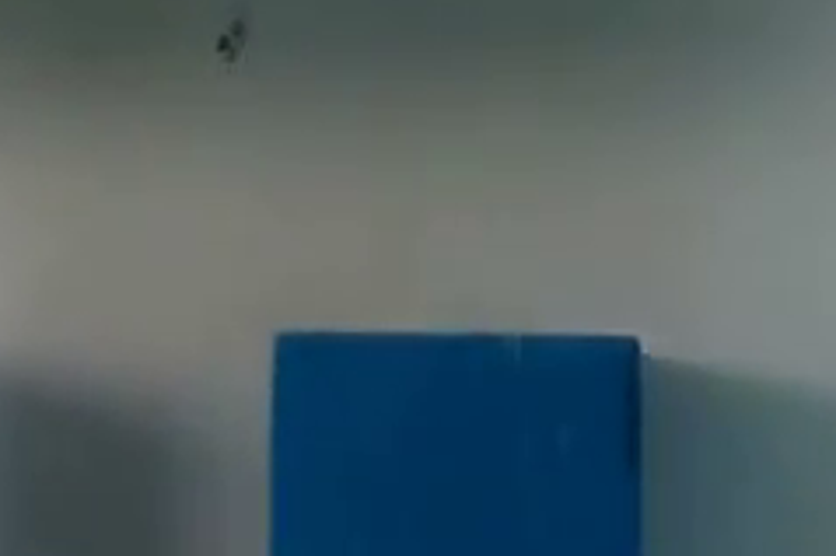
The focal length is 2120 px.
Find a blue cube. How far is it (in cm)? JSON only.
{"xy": [459, 519], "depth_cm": 27.8}
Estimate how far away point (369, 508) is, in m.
0.279
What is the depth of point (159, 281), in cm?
33.3
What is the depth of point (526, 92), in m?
0.331
